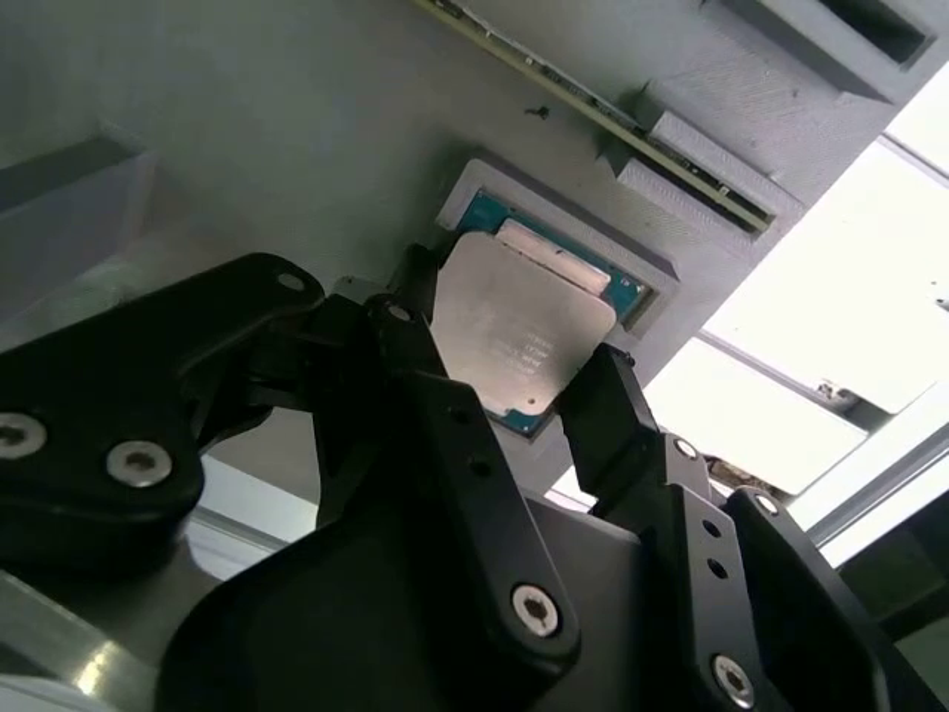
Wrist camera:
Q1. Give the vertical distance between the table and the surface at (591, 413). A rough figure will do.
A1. Approximately 1 inch.

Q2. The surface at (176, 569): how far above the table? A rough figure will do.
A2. Approximately 4 inches.

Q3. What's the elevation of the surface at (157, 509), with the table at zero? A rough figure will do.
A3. Approximately 4 inches.

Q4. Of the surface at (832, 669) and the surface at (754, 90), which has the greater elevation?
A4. The surface at (832, 669).

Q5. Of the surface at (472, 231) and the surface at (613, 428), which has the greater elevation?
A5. The surface at (613, 428).

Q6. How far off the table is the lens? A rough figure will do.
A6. Approximately 6 inches.

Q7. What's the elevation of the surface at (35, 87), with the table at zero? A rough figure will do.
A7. Approximately 0 inches.

